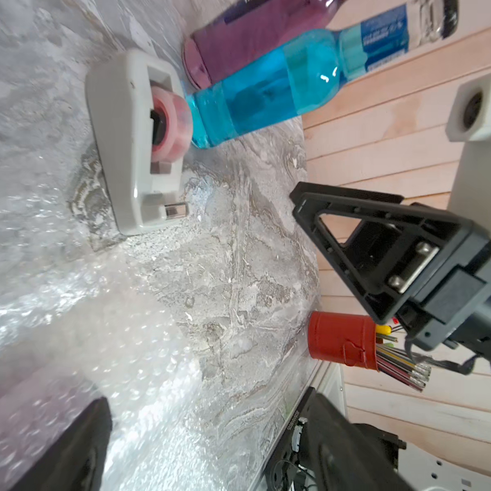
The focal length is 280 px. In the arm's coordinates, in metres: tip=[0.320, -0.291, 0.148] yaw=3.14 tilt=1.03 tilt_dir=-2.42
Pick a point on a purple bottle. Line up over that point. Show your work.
Purple bottle: at (255, 26)
Where the gripper would land: (52, 355)
Gap right in the image: about 0.107 m
Gap up in the image: about 0.245 m
Image right, in the arm's axes = (cos(yaw), sin(yaw)) = (cos(3.14), sin(3.14)) = (-1.000, 0.002)
Image up, in the arm's axes = (-sin(yaw), cos(yaw)) = (-0.002, -1.000)
Move = gap right * image right + gap up * image up = 0.107 * (-1.000, 0.002) + 0.245 * (-0.002, -1.000) = (-0.107, -0.245) m
Goal = tip + move = (0.320, -0.291) + (-0.107, -0.245) = (0.213, -0.536) m
Distance to move = sqrt((-0.107)^2 + (-0.245)^2) = 0.267 m
Lined up already (within 0.02 m)? 0.267 >= 0.02, so no
